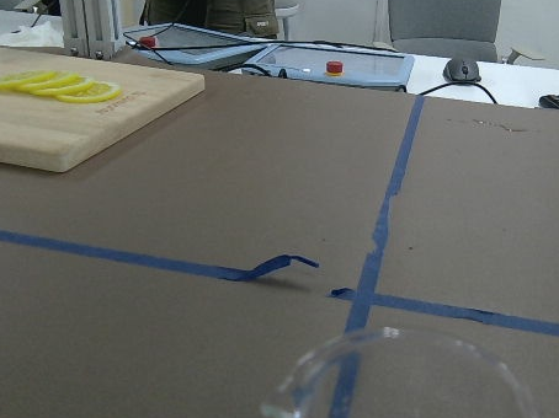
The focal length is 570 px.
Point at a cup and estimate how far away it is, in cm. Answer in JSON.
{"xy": [389, 403], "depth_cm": 23.7}
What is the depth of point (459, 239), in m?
0.372
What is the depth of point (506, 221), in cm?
39.8
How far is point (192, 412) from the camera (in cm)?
23.1
